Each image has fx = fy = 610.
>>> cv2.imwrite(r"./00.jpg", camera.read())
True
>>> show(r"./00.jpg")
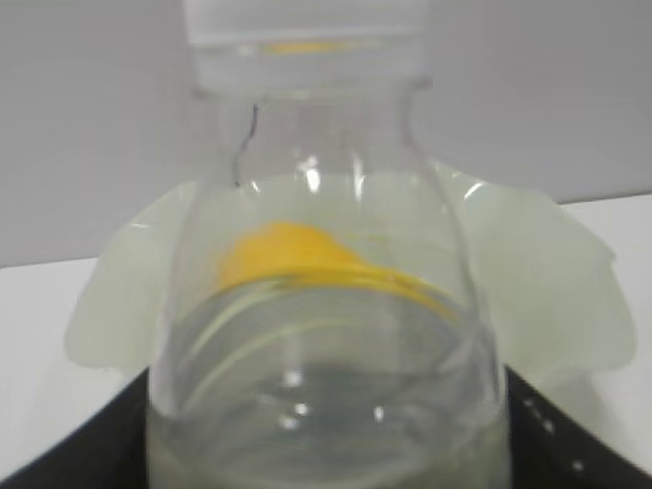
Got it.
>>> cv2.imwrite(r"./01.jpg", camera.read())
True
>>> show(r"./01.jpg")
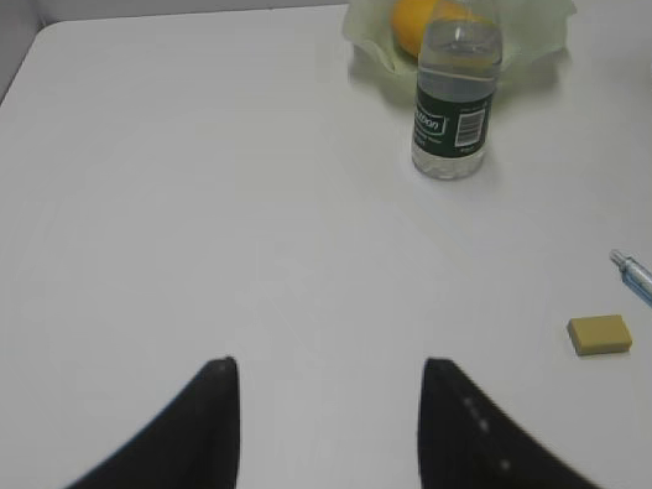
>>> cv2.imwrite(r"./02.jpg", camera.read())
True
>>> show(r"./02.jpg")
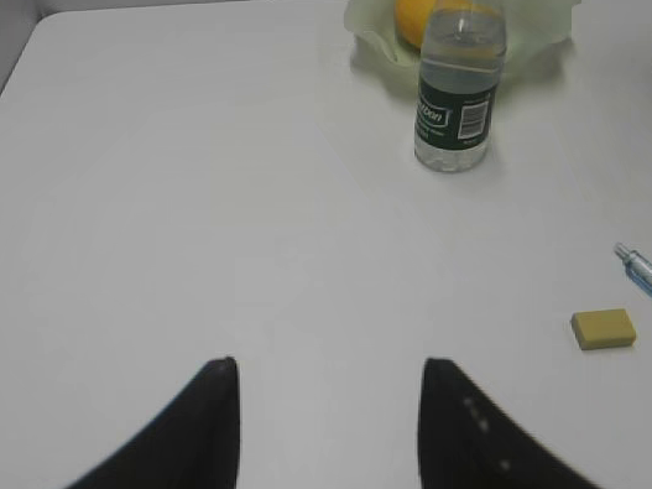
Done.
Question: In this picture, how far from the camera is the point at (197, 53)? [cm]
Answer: 61.4

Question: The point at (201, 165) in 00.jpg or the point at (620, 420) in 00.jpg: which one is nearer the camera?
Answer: point at (620, 420) in 00.jpg

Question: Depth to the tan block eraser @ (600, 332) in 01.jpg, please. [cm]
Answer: 38.6

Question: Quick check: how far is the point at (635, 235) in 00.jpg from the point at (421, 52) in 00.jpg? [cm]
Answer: 16.4

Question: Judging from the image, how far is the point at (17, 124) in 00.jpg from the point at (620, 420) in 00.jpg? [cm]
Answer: 30.8

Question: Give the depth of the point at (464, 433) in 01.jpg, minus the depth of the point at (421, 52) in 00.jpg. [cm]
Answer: -24.7

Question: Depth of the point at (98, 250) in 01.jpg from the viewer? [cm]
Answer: 45.9

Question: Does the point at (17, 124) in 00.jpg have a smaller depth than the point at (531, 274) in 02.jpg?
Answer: yes

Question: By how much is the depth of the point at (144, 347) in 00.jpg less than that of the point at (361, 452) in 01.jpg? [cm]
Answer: 12.6

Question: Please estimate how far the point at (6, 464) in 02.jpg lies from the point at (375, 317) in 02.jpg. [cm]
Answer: 23.7

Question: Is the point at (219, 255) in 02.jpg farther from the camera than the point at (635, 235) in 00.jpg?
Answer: yes

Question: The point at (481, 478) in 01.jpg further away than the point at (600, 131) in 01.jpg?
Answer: no

